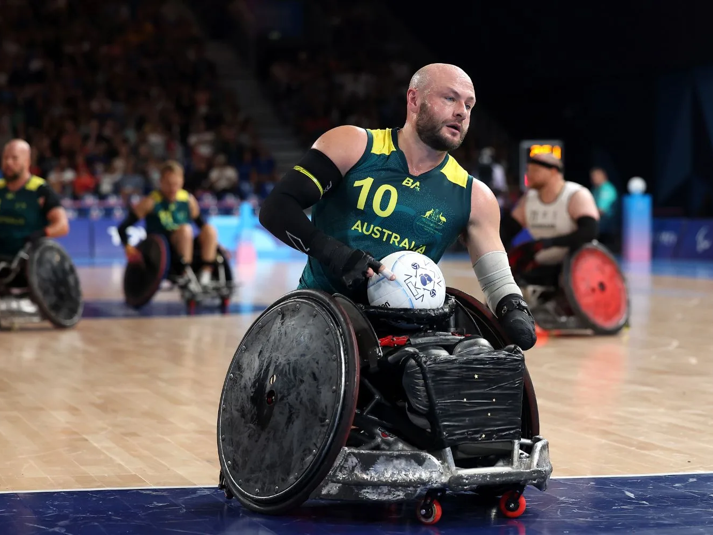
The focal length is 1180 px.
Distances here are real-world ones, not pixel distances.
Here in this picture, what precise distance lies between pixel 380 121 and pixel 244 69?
448 centimetres

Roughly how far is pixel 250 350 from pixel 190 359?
15.4ft

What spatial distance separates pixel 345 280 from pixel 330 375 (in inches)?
14.4

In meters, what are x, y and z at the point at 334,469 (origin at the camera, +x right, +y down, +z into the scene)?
(-0.07, 0.66, 3.89)

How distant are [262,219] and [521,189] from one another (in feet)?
74.9

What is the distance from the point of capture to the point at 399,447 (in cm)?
403

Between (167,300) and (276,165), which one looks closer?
(167,300)

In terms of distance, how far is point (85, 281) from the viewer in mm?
17065

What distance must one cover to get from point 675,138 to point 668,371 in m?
17.8

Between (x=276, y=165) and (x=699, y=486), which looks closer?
(x=699, y=486)

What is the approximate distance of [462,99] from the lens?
14.4 ft

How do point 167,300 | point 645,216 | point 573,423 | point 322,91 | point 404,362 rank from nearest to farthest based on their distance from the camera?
point 404,362, point 573,423, point 167,300, point 645,216, point 322,91

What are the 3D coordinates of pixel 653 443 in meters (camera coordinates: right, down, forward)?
(1.43, 0.85, 5.73)

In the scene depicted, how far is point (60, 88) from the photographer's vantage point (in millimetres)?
24042

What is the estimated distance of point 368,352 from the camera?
4087 mm

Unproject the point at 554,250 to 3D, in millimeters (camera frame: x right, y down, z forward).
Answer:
(1757, -154, 10513)

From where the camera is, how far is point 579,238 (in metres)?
10.3

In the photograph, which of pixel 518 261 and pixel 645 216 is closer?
pixel 518 261

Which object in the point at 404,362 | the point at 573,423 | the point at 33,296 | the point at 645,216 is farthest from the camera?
the point at 645,216

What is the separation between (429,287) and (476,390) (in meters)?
0.46

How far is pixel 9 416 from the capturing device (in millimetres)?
6428

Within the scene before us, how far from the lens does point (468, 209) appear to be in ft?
15.2

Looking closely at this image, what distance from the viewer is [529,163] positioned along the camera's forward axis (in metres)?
10.7
